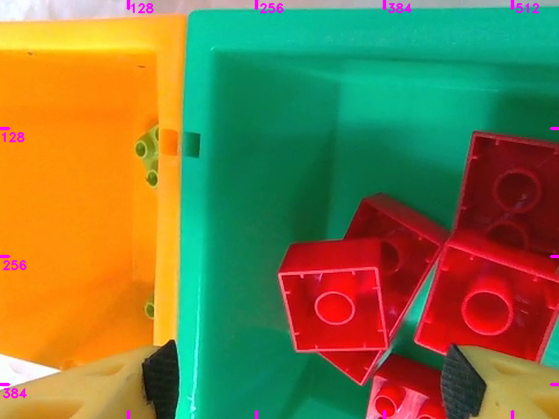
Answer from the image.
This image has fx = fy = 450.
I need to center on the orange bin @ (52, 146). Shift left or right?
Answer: Left.
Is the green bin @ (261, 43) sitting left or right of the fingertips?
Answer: Left.
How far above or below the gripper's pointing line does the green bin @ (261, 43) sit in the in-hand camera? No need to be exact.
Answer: 59 millimeters up.
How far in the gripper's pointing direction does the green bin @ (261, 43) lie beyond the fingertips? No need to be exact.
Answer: About 45 millimeters.
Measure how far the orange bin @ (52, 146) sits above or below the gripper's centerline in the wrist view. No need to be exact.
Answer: 4 millimeters up.
